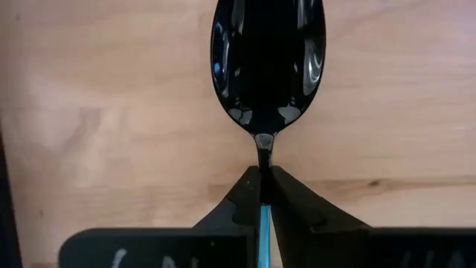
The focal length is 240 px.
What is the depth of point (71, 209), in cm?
15.2
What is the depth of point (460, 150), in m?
0.12
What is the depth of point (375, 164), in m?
0.13
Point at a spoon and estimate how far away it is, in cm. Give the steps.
Pixel: (268, 51)
Endpoints: (214, 87), (317, 87)
Apparent size = 317 - 214 = 103 px
Actual size: about 4.4 cm
Depth = focal length * actual size / apparent size = 240 * 4.4 / 103 = 10.3 cm
